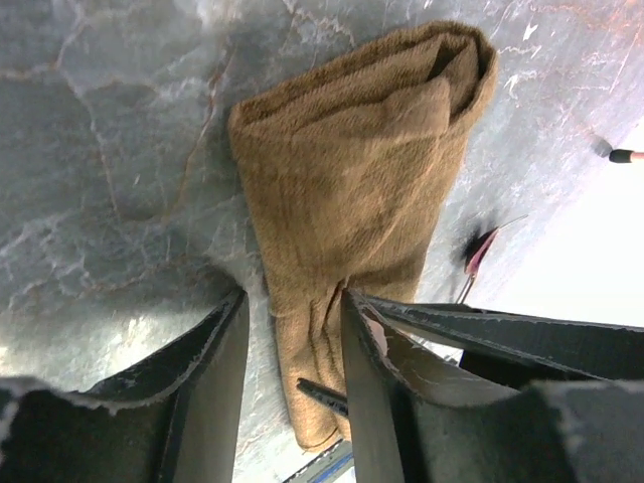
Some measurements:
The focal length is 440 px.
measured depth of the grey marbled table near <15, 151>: 72mm
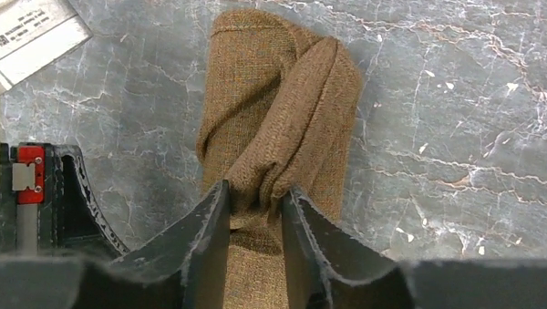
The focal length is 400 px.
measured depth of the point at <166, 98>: 227mm
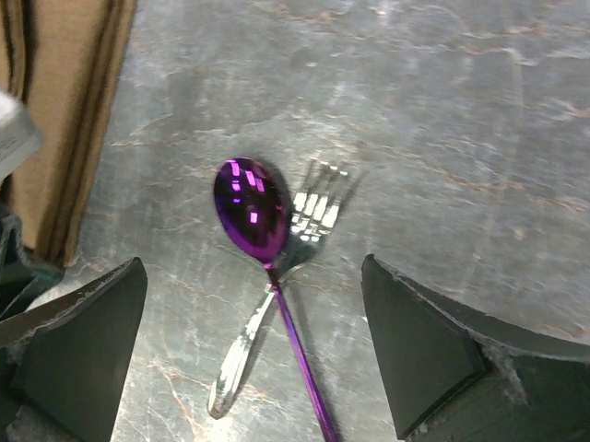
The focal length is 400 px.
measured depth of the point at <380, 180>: 191mm
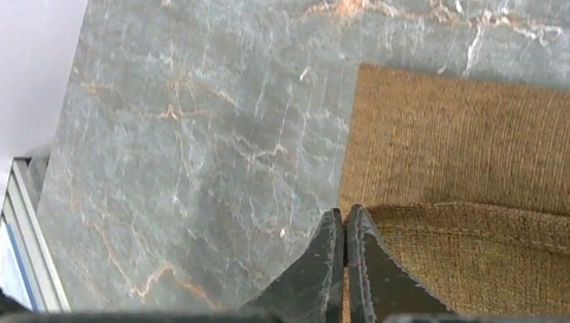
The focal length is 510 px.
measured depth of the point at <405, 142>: 178mm
